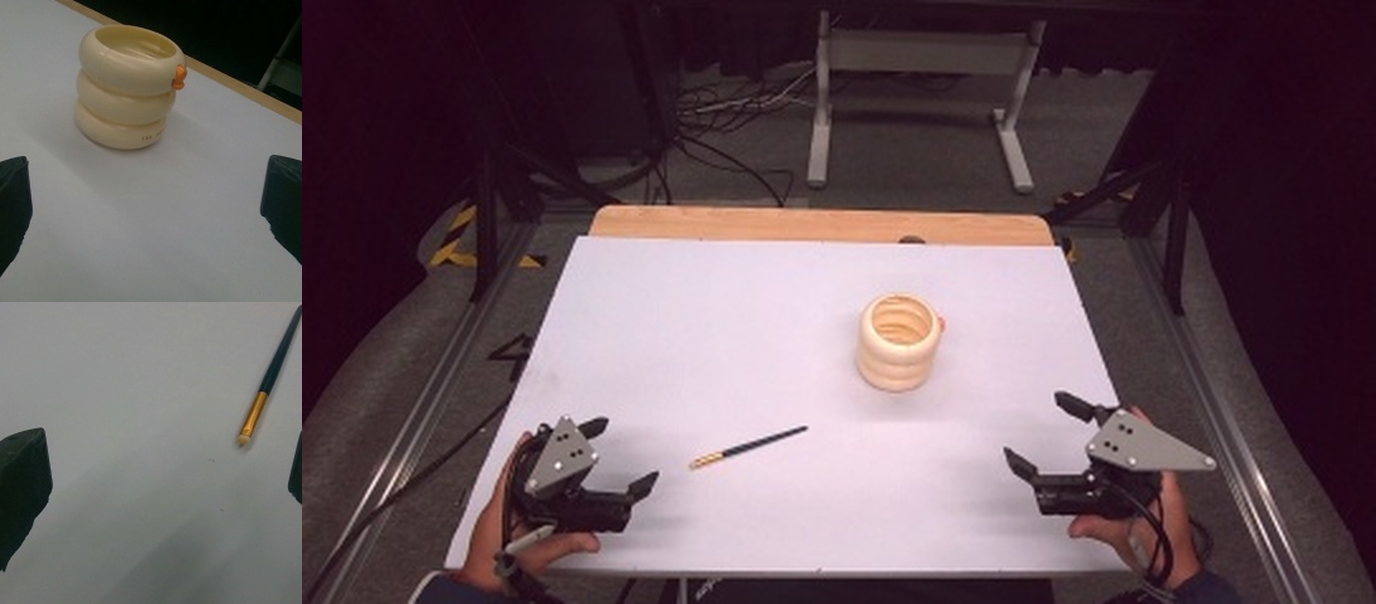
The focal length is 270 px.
spatial distance the surface at 220,61 to the pot at 127,86 (centimeters) ... 208.4
the surface at 153,190 distance from viewpoint (centimeters) ... 25.9
camera range to the pot at 127,86 (centimeters) ... 23.4
depth at the surface at 215,44 (centimeters) ... 209.3
estimated depth of the surface at 271,87 (centimeters) ... 198.4
